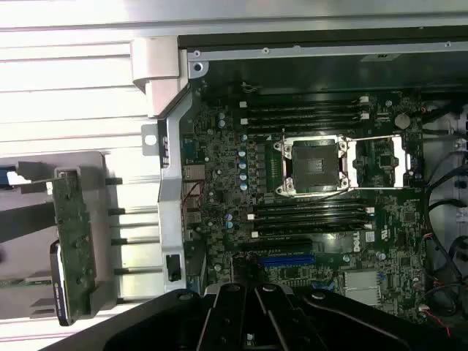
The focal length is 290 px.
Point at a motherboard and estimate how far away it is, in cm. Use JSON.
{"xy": [304, 183], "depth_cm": 36.0}
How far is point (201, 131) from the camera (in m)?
0.356
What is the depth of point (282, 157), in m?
0.356
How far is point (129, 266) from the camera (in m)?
0.377
